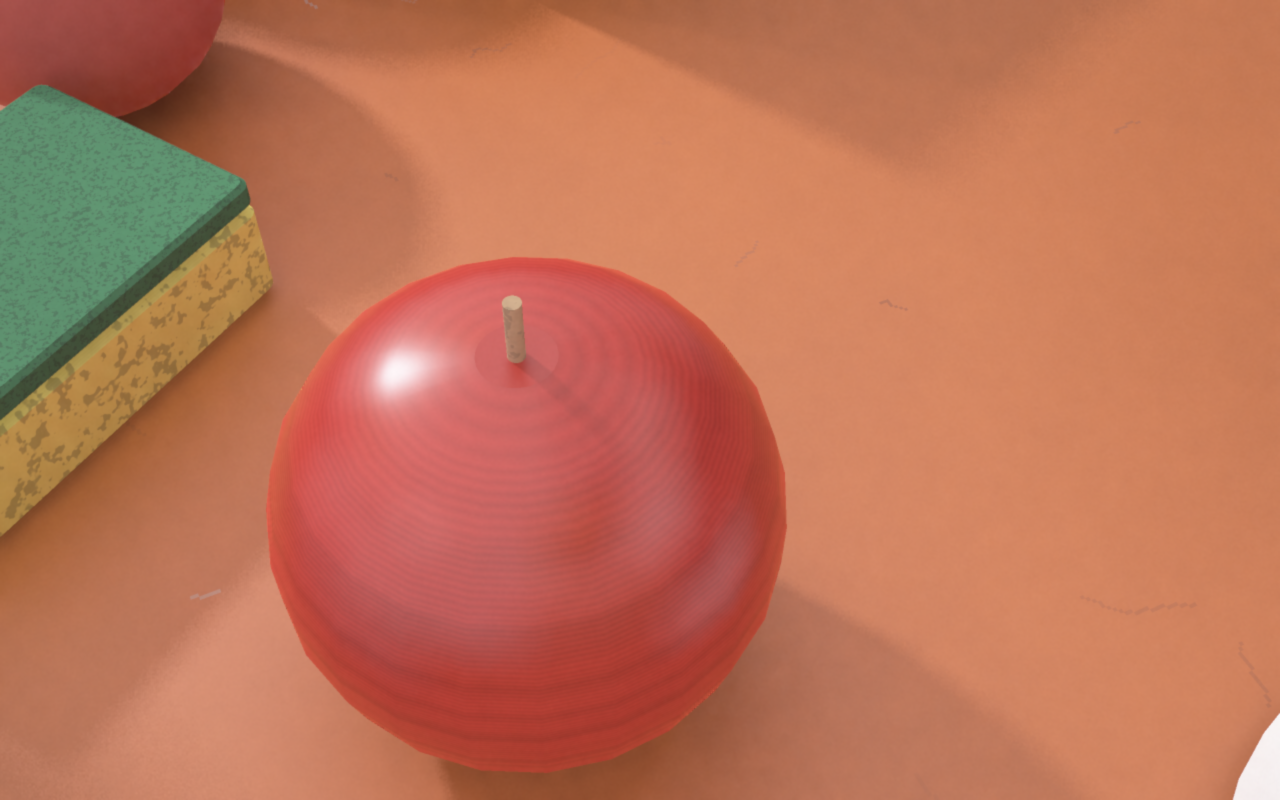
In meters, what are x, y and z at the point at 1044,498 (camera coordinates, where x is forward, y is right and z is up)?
(0.258, 0.074, -0.018)

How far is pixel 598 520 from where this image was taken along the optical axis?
0.18m

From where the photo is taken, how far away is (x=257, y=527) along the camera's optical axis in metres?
0.25

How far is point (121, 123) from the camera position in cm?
27.6

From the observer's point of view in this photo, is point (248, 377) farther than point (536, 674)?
Yes

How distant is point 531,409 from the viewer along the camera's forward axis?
180 millimetres

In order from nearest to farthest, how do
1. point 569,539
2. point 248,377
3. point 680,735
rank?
point 569,539 < point 680,735 < point 248,377

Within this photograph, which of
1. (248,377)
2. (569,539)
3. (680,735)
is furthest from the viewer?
(248,377)

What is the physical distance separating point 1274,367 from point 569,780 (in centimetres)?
16.2

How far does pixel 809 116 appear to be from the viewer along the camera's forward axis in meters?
0.33

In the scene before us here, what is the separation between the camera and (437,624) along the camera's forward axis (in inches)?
6.99

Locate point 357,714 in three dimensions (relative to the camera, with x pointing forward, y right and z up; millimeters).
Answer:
(230, -46, -51)

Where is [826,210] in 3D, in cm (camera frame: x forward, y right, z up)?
(30.5, 4.0, 4.1)

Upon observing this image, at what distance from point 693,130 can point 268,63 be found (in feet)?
0.34

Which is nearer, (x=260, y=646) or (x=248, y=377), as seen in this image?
(x=260, y=646)

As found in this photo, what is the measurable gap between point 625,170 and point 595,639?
15.7 centimetres

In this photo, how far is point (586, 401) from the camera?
18.2 centimetres

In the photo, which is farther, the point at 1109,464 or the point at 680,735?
the point at 1109,464

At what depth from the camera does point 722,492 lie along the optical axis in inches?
7.34

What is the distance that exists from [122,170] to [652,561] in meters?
0.15

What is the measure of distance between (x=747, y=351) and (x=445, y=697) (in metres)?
0.12

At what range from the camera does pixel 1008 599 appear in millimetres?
245

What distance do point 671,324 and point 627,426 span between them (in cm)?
2.2
